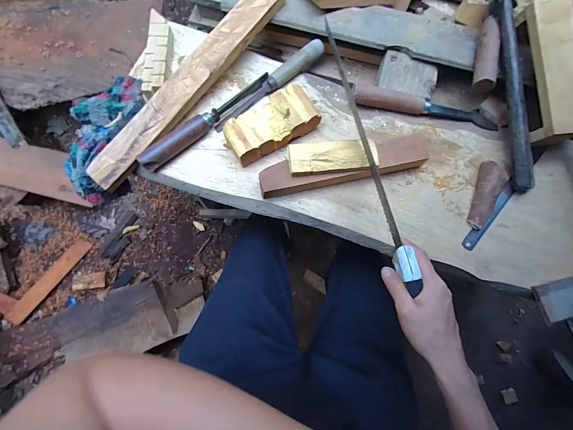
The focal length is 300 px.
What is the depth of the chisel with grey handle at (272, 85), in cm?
51.1
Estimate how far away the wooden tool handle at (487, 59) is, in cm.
47.4
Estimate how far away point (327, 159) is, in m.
0.433
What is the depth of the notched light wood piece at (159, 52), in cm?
52.2
